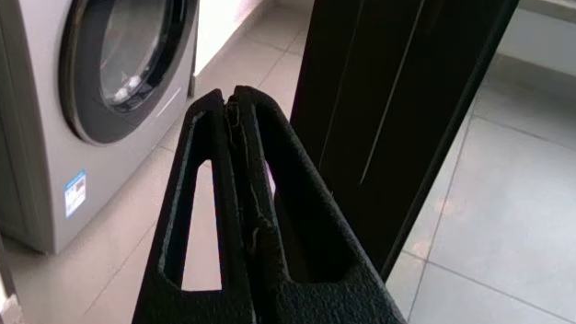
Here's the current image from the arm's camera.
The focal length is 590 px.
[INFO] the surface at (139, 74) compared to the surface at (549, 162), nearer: the surface at (139, 74)
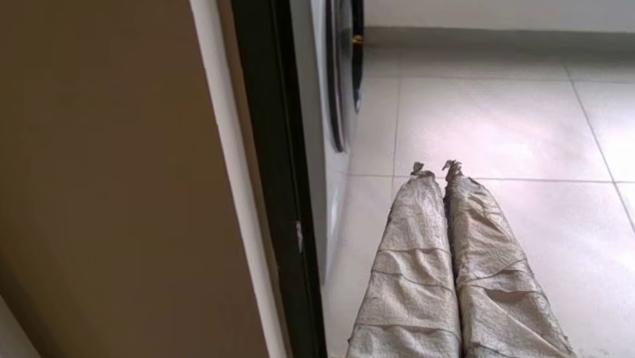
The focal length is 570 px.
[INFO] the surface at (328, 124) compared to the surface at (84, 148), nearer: the surface at (84, 148)
